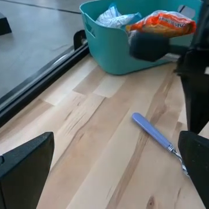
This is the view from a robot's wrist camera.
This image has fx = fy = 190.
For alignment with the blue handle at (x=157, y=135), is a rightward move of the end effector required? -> yes
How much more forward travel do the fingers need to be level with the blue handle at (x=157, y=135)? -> ~17.4 centimeters
